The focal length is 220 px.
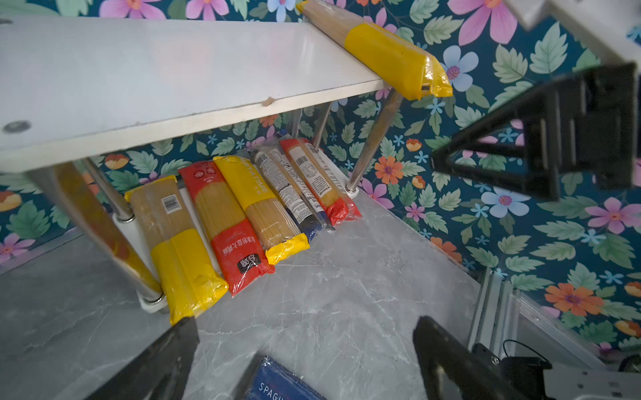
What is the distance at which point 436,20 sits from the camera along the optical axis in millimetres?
450

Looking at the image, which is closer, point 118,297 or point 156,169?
point 118,297

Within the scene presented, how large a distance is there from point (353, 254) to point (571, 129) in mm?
459

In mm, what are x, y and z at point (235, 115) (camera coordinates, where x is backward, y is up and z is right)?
(-205, 73, -68)

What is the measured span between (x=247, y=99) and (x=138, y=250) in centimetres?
33.0

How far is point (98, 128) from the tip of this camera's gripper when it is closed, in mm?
176

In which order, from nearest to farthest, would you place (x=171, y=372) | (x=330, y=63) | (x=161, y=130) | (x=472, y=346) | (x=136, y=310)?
1. (x=171, y=372)
2. (x=161, y=130)
3. (x=330, y=63)
4. (x=136, y=310)
5. (x=472, y=346)

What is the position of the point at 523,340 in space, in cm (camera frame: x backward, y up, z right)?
(-51.8, -30.3, 49.7)

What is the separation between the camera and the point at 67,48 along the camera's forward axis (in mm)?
191

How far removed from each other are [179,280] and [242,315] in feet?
0.46

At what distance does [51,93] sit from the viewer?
0.511 feet

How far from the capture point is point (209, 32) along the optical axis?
0.27 meters

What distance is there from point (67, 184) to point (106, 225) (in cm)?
6.3

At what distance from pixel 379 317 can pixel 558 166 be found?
42.5cm

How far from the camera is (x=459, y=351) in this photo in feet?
0.24

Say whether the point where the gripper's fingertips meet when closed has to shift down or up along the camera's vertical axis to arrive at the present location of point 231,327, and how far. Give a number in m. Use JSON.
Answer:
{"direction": "down", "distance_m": 0.162}

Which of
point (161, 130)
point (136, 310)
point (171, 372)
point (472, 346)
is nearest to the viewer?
point (171, 372)

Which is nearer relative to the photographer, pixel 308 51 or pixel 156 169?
pixel 308 51

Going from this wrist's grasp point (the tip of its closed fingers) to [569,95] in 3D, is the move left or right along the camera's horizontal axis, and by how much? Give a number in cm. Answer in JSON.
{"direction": "right", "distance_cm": 14.4}

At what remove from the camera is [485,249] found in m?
0.61

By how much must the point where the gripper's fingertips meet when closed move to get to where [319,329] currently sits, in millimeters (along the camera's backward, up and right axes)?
(-339, -184, 19)

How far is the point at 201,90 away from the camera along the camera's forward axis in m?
0.20

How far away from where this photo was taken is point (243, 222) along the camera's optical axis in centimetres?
42.2

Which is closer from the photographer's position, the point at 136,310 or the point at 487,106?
the point at 136,310

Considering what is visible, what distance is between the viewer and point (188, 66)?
0.22 m

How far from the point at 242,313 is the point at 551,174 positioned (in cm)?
44.7

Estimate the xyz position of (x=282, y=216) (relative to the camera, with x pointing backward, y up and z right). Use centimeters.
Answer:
(-45.0, -2.9, -5.4)
